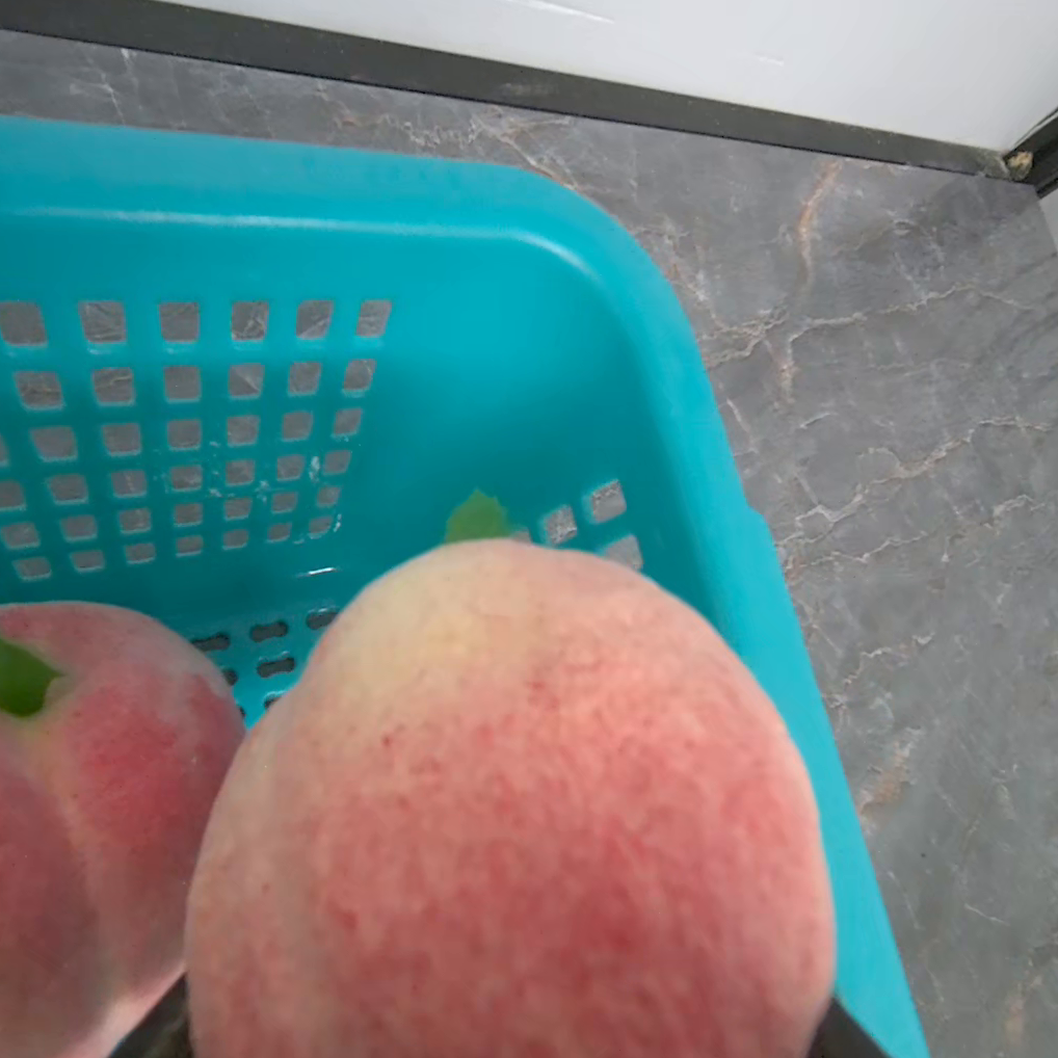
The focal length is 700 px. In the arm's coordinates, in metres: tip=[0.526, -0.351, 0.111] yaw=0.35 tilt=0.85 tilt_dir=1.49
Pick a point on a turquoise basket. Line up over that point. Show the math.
Turquoise basket: pixel (143, 196)
Going straight down, the gripper lands at: (487, 975)
Error right in the image ≈ -0.053 m
Error up in the image ≈ 0.093 m
Image right, in the arm's axes = (cos(yaw), sin(yaw)) = (cos(0.35), sin(0.35)) = (0.939, 0.343)
Image up, in the arm's axes = (-sin(yaw), cos(yaw)) = (-0.343, 0.939)
Move = error right × image right + error up × image up = -0.053 × (0.939, 0.343) + 0.093 × (-0.343, 0.939) = (-0.082, 0.069) m
New position = tip + move = (0.526, -0.351) + (-0.082, 0.069) = (0.444, -0.282) m
Distance to move = √((-0.082)² + 0.069²) = 0.107 m
Already lined up (within 0.02 m)? 0.107 ≥ 0.02, so no
